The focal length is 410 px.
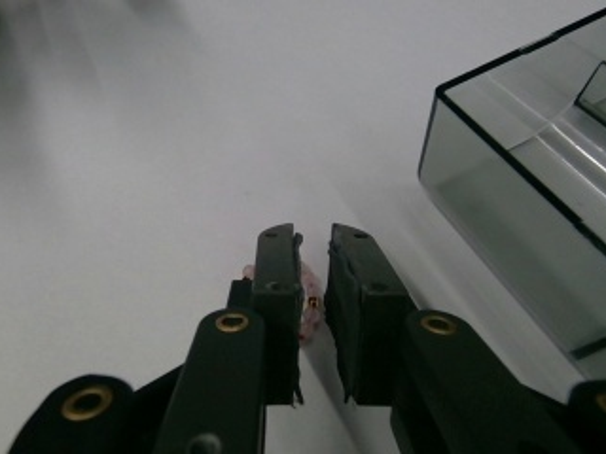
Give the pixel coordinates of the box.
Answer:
[553, 190]

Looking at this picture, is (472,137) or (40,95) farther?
(40,95)

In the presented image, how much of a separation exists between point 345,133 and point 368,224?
39 mm

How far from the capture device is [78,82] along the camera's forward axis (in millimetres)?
185

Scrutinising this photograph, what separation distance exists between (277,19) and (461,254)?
0.452 ft

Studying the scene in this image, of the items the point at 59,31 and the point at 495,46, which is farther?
the point at 59,31

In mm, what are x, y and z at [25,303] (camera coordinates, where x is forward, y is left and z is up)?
(132, 94, -26)

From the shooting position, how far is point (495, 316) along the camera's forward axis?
0.389 feet

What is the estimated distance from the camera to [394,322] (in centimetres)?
7.3

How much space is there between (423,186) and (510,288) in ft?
0.127

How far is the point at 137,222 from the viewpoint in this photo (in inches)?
5.67

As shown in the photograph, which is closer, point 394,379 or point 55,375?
point 394,379

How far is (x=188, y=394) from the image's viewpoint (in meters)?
0.052

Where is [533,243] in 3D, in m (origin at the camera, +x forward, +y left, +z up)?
(0.097, -0.052, -0.004)

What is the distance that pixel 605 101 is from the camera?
0.134 m

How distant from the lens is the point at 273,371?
2.85 inches

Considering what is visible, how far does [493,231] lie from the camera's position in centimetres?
11.1

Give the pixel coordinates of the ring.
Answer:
(309, 309)

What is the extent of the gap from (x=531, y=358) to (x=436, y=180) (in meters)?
0.054
